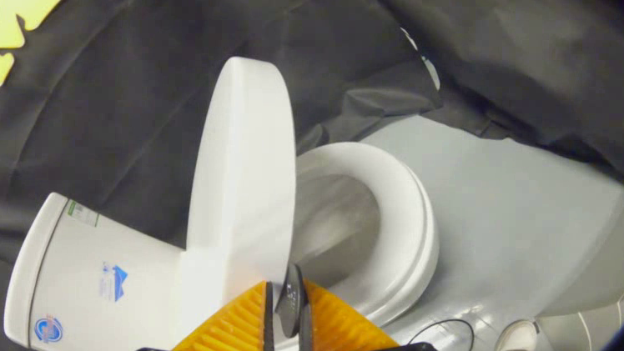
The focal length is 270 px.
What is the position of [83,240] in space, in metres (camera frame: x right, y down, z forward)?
(-0.400, 0.135, 0.333)

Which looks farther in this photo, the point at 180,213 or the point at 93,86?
the point at 180,213

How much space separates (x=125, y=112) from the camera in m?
0.692

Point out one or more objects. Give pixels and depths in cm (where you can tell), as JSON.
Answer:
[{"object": "open bowl", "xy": [338, 219]}, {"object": "toilet lid", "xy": [241, 182]}, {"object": "thin dark cable", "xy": [471, 330]}, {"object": "white tank", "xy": [92, 282], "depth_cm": 28.7}, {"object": "light shoe", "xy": [512, 344]}, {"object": "black cloth wall", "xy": [450, 16], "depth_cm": 44.6}]

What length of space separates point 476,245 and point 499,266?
9.4cm

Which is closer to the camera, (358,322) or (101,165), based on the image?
(358,322)

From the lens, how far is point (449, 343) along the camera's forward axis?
42.5 cm

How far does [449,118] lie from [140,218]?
4.241 feet

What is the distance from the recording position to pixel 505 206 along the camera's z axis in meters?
0.564

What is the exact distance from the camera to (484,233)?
22.17 inches

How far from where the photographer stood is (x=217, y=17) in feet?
2.169

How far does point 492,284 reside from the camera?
1.526ft

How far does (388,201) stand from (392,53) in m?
0.733

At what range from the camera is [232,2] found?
0.640 metres

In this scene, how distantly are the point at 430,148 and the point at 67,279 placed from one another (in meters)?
1.014

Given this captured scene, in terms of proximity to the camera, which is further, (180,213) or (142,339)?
(180,213)

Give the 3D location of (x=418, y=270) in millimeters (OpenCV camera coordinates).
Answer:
(127, 126, 279)

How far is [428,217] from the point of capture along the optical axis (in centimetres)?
31.1
